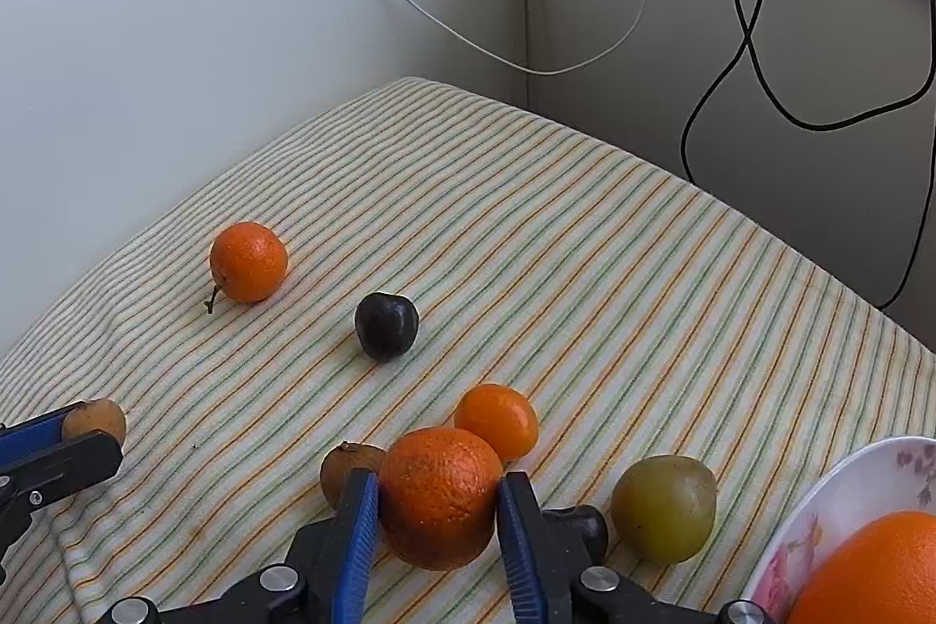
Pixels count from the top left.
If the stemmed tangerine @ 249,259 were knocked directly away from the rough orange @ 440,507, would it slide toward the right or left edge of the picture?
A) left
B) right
A
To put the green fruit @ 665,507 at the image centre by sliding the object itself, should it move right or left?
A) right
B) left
B
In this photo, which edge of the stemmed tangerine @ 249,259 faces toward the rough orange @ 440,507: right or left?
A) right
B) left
A
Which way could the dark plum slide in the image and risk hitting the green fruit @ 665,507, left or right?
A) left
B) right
B
